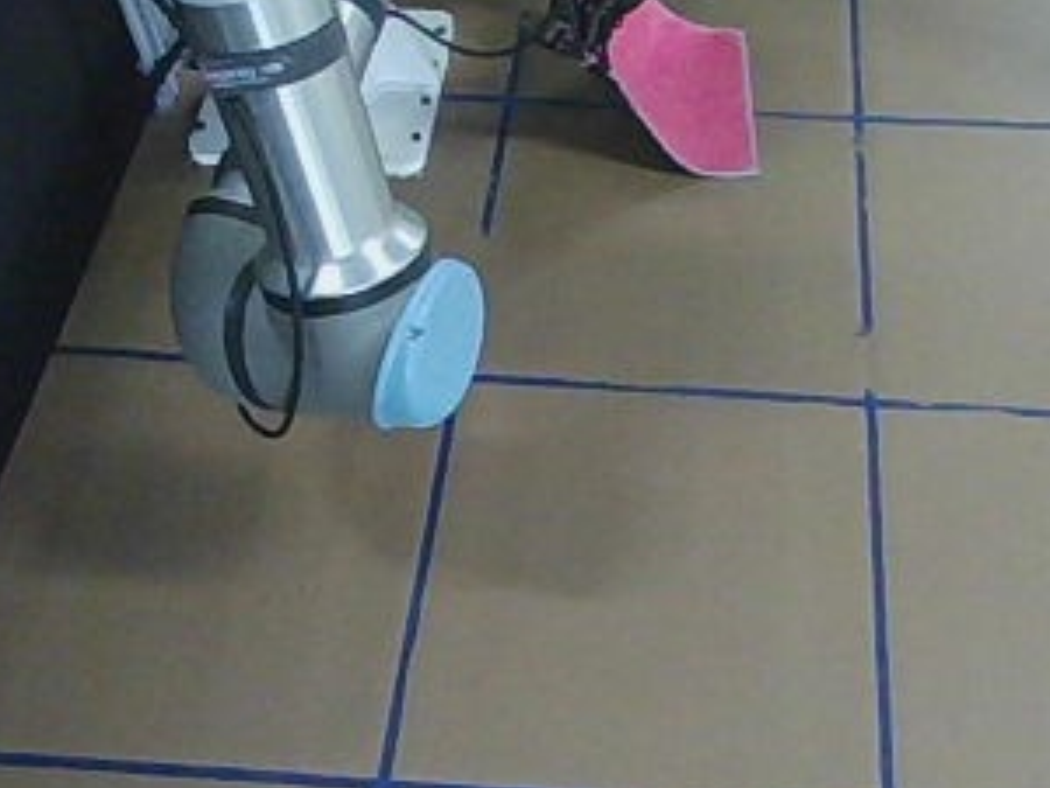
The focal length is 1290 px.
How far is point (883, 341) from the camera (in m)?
1.280
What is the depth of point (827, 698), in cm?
106.4
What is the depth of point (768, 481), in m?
1.185
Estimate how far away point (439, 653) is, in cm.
108.8
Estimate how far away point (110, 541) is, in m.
1.147
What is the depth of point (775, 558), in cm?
114.1
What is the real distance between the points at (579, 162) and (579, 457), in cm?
39.1
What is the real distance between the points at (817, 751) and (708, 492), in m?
0.256
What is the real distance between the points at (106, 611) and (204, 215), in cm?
38.6
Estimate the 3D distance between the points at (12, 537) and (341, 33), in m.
0.639
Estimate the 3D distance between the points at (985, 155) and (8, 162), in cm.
104.2
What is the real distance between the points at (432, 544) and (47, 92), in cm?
71.0
